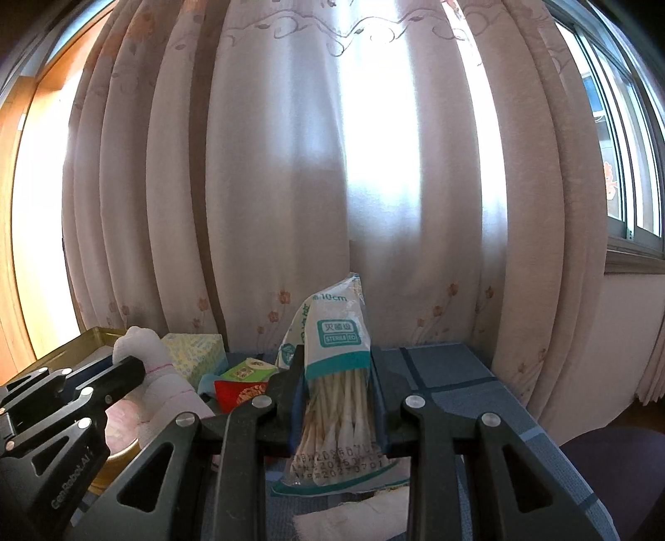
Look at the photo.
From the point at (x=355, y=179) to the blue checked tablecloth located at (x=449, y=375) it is 275 mm.
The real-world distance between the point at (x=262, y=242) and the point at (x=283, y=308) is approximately 95 mm.
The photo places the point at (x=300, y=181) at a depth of 286 mm.
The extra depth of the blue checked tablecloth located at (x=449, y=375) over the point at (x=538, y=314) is 69 mm.
